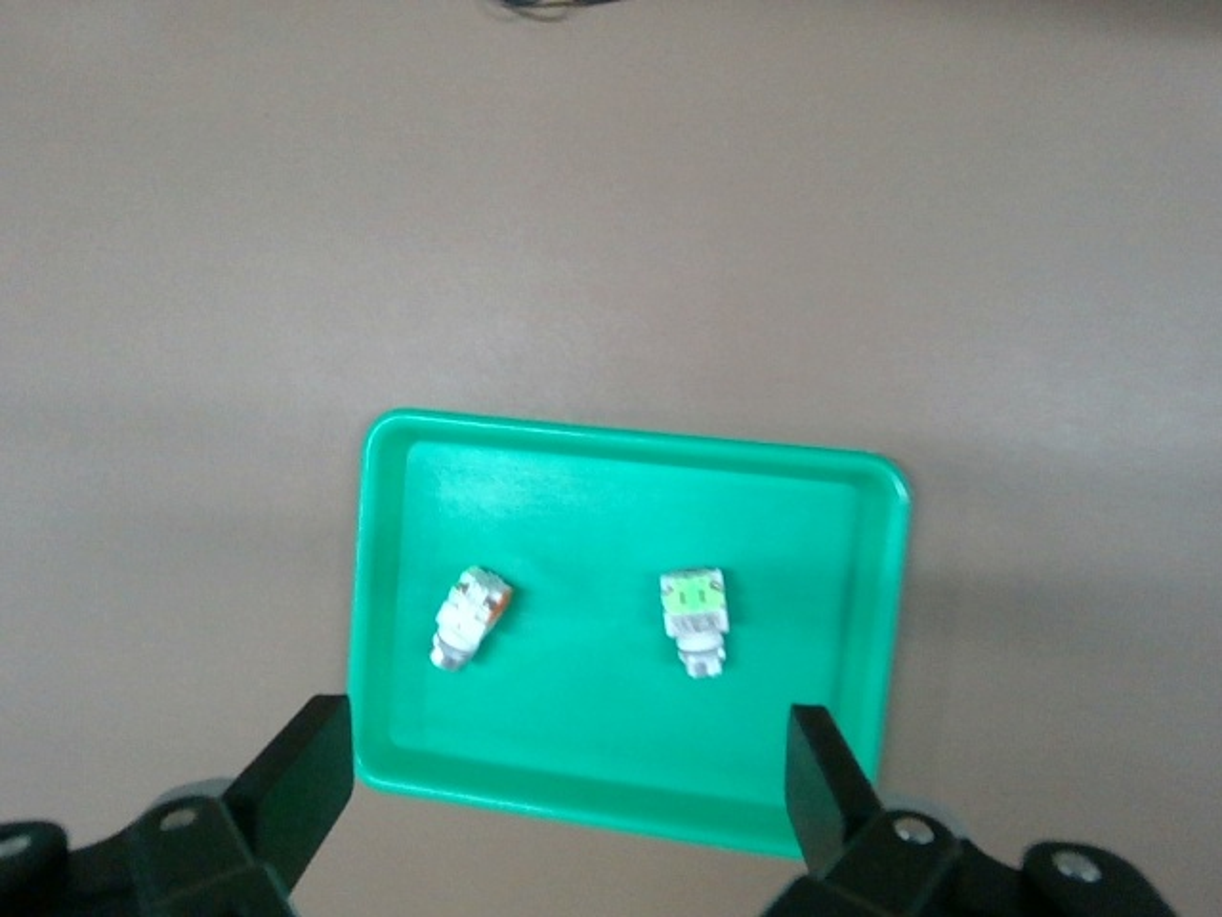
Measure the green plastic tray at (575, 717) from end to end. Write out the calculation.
Actual size: about 33.7 cm
Edges: (353, 610), (891, 660)
Size in pixels = sqrt((891 - 353)^2 + (660 - 610)^2) = 540 px
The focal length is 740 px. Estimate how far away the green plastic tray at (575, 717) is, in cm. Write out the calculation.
Depth = focal length * actual size / size in pixels = 740 * 33.7 / 540 = 46.2 cm
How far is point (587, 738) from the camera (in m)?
0.488
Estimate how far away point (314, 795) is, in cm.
13.2
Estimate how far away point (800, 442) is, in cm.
45.9
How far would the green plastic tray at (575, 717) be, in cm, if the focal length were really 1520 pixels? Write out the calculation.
Depth = focal length * actual size / size in pixels = 1520 * 33.7 / 540 = 94.9 cm
